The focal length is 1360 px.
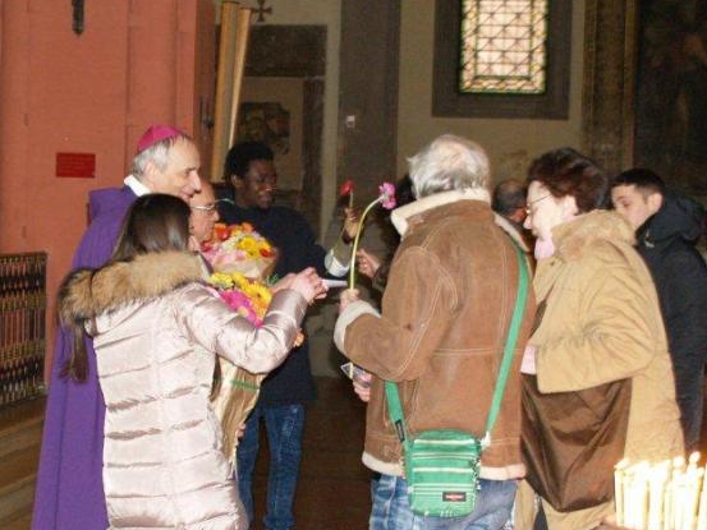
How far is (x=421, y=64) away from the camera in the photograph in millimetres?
16707

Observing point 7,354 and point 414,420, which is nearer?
point 414,420

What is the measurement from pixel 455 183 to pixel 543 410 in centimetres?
71

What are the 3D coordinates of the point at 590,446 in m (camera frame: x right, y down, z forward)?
(0.66, 0.51, 3.82)

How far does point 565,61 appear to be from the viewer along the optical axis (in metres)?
16.8

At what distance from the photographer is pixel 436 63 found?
16731 millimetres

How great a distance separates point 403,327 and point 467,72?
13716 mm

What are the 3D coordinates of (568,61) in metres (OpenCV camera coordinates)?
(2.61, -2.47, 16.82)

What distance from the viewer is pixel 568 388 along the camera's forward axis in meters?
3.77

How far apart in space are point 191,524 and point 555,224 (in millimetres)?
1366

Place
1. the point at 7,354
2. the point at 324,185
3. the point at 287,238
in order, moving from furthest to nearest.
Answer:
the point at 324,185, the point at 7,354, the point at 287,238

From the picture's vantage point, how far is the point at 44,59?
28.8 feet

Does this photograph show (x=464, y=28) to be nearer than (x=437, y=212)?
No

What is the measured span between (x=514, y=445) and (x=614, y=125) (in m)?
13.5

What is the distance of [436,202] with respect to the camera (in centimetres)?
364

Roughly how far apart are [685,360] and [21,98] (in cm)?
508

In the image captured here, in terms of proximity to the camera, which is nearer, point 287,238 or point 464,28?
point 287,238

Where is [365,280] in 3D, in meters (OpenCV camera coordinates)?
(0.10, 0.14, 12.36)

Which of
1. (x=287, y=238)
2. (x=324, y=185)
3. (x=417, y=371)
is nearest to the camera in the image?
(x=417, y=371)

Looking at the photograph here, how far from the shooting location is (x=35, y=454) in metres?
7.58

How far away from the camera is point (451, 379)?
3.56m

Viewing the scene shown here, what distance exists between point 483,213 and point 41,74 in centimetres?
577

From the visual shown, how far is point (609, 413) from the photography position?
3811 mm
